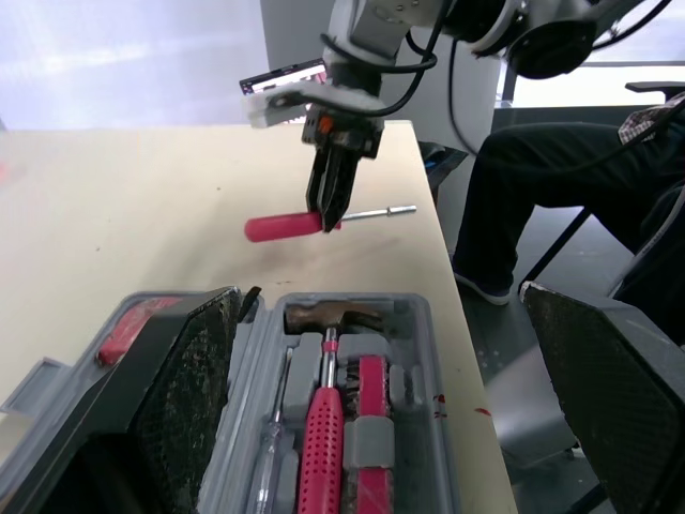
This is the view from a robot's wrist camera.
Need depth of the spot at pixel (401, 252) from the camera. Report lengths in m.
approx. 0.402m

Need depth of the spot at pixel (126, 368) from the camera. Report lengths in m.
approx. 0.063m

Need depth of the spot at pixel (339, 273) from the camera. Report lengths in m.
approx. 0.376m

